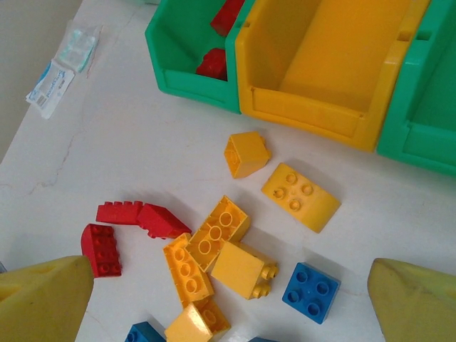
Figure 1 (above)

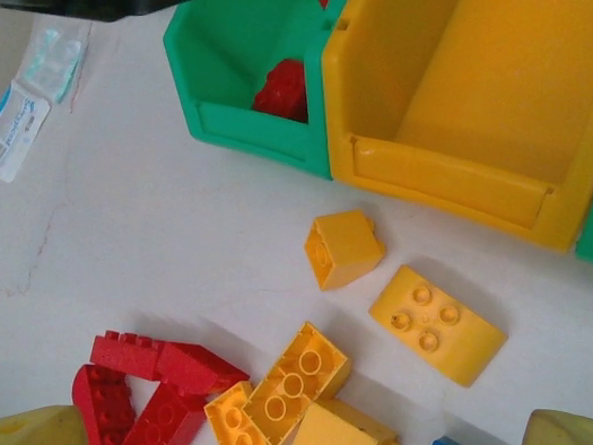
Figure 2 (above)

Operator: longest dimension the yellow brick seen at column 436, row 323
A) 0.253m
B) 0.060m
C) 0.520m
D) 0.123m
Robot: B)
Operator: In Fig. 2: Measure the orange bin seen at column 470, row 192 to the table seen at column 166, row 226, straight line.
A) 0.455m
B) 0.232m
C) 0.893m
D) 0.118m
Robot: B)
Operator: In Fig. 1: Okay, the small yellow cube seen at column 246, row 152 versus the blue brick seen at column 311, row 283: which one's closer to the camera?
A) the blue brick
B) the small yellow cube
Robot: A)
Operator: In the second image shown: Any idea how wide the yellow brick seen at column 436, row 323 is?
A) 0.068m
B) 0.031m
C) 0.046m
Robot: B)
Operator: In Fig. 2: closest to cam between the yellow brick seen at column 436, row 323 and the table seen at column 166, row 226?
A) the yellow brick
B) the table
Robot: A)
